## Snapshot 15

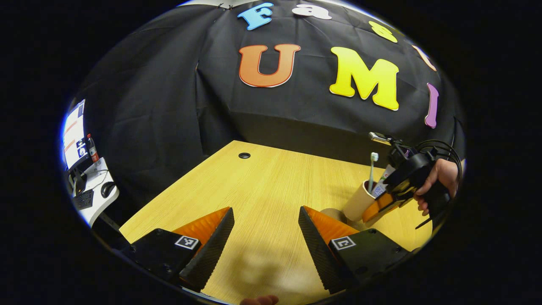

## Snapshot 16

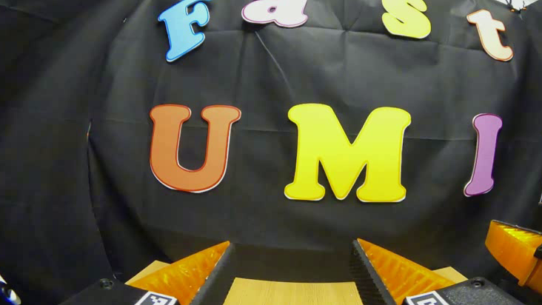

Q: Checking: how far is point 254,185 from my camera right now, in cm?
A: around 62cm
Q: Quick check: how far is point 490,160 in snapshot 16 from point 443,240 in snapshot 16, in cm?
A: around 32cm
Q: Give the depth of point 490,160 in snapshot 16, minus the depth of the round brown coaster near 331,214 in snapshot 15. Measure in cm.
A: 19cm
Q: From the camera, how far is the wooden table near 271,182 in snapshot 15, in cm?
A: around 40cm
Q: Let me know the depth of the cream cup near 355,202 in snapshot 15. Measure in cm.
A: around 22cm
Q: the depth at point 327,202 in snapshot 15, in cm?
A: around 34cm
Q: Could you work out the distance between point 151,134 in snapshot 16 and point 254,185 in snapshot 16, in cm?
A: around 37cm
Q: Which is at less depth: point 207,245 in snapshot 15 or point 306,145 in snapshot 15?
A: point 207,245 in snapshot 15
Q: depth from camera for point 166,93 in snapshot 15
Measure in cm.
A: around 41cm
